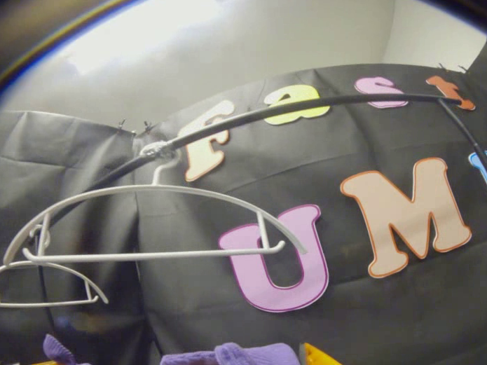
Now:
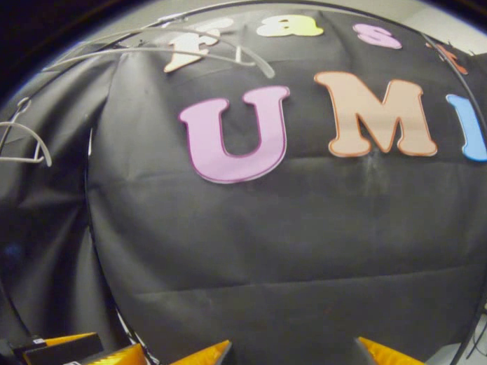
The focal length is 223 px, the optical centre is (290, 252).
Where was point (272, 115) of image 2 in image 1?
[308, 242]
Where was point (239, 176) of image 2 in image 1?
[290, 306]
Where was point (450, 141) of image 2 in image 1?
[481, 214]
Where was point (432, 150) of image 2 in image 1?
[467, 237]
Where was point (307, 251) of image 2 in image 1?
[362, 362]
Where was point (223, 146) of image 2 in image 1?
[269, 278]
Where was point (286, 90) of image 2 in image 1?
[317, 209]
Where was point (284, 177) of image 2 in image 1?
[333, 303]
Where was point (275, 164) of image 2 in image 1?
[321, 293]
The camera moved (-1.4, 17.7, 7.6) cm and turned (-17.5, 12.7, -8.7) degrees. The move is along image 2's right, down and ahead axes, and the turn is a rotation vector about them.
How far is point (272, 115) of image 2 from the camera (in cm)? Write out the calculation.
Match in image 1: (308, 242)
Lens distortion: too large to triangulate
Depth ≈ 45.6 cm
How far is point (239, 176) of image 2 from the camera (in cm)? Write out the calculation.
Match in image 1: (290, 306)
Lens distortion: too large to triangulate
Depth ≈ 49.1 cm
